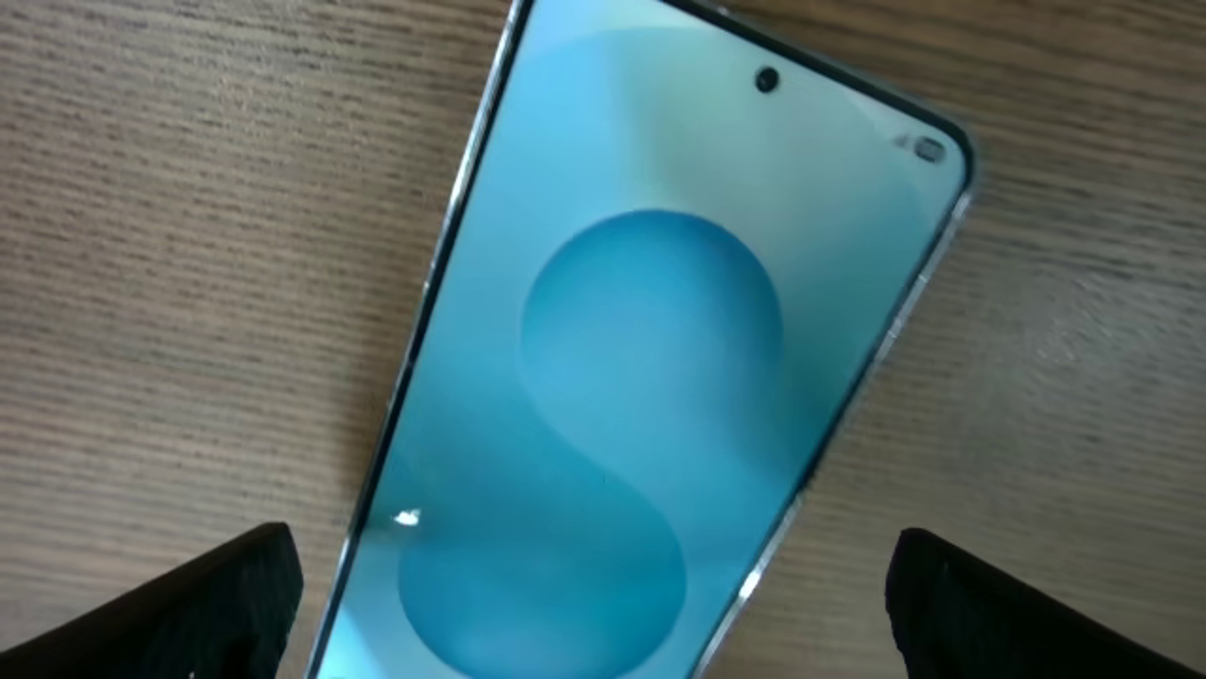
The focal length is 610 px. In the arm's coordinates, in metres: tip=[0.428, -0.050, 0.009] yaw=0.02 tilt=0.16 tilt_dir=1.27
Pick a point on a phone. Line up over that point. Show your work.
Phone: at (709, 195)
Spot straight below the gripper: (595, 523)
Error right in the picture ≈ 0.016 m
Error up in the picture ≈ 0.055 m
Picture right, in the arm's axes = (cos(yaw), sin(yaw)) = (cos(0.02), sin(0.02)) = (1.000, 0.020)
Picture up, in the arm's axes = (-sin(yaw), cos(yaw)) = (-0.020, 1.000)
Move = error right · picture right + error up · picture up = 0.016 · (1.000, 0.020) + 0.055 · (-0.020, 1.000) = (0.015, 0.055) m
Target = tip + move = (0.428, -0.050) + (0.015, 0.055) = (0.443, 0.005) m
Length of the move = √(0.015² + 0.055²) = 0.057 m
Lined up to begin with (within 0.02 m)? 0.057 ≥ 0.02, so no
